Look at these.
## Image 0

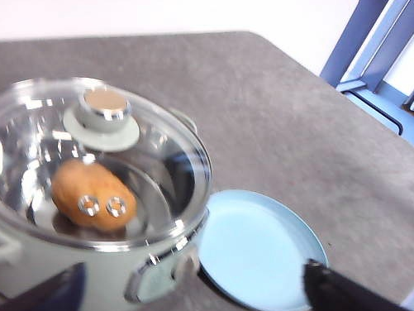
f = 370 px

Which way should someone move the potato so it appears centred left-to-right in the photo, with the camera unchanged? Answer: Right
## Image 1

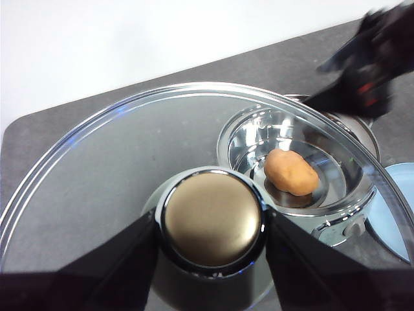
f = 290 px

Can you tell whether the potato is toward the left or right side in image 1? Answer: Right
